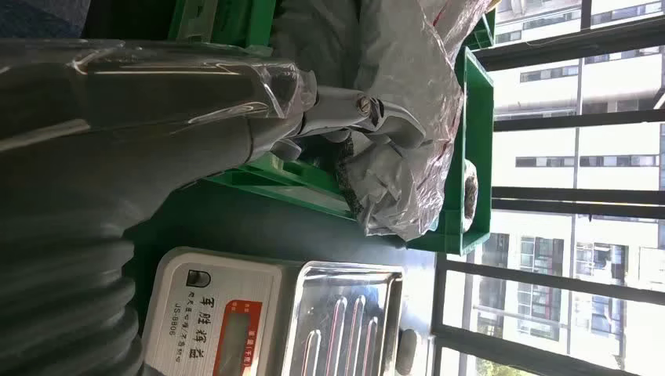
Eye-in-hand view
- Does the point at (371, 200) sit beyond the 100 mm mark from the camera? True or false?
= true
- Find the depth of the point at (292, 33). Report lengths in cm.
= 29.7
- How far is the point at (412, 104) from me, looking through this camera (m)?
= 0.233
